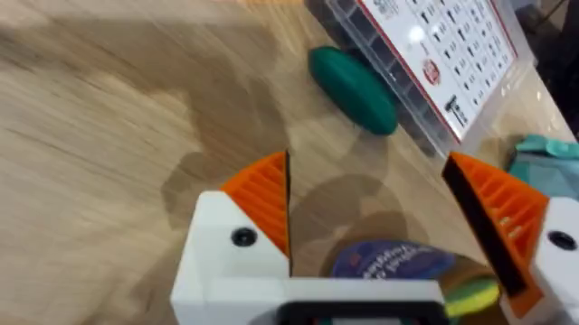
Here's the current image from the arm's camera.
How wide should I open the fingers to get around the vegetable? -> 3.6 cm.
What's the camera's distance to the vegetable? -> 24.0 cm.
